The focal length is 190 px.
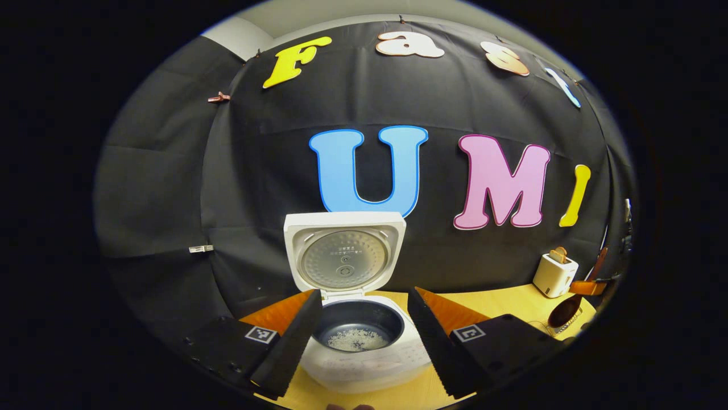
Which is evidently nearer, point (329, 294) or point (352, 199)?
point (329, 294)

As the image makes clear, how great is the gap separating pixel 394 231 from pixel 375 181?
0.190m

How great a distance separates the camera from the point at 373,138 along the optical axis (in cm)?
46.4

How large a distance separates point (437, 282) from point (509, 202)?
39.2 centimetres

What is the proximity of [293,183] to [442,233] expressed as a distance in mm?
498

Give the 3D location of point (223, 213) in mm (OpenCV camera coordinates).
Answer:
(-539, 21, 558)

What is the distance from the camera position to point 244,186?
1.954ft

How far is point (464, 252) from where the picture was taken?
0.504 metres

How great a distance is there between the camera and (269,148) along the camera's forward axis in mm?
538

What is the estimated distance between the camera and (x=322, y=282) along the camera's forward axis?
0.395m

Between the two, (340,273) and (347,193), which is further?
(347,193)

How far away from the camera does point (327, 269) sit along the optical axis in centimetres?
38.1

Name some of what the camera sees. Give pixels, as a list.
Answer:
- open white rice cooker (364,353)

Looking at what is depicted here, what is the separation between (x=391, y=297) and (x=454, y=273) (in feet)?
0.866

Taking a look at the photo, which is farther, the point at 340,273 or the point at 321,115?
the point at 321,115

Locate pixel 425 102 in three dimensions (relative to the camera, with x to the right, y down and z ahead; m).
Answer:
(0.175, -0.335, 0.404)

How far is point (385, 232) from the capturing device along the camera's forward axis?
36.9 cm

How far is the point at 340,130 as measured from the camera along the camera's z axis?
18.66 inches
